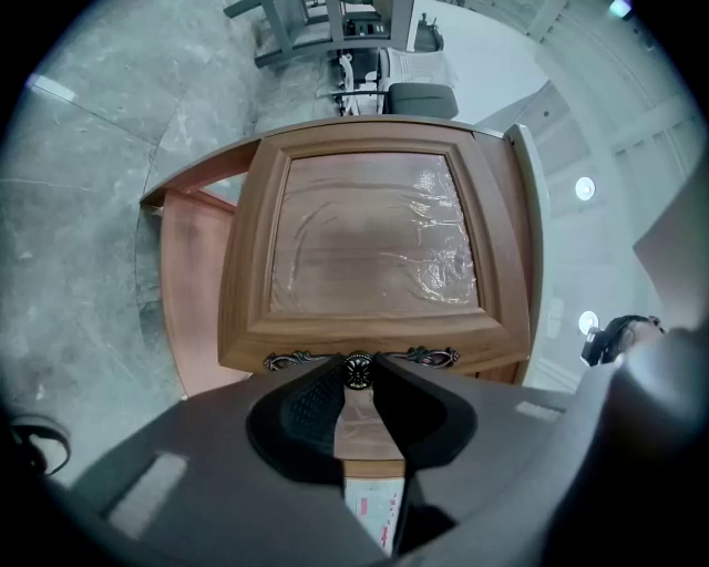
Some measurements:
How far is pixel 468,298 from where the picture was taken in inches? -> 4.9
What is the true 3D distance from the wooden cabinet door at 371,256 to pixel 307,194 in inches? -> 3.4
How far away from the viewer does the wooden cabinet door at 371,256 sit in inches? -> 5.2
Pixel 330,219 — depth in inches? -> 5.5
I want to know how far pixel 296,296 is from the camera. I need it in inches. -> 5.3
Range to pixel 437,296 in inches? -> 5.0
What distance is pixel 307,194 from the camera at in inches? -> 5.7
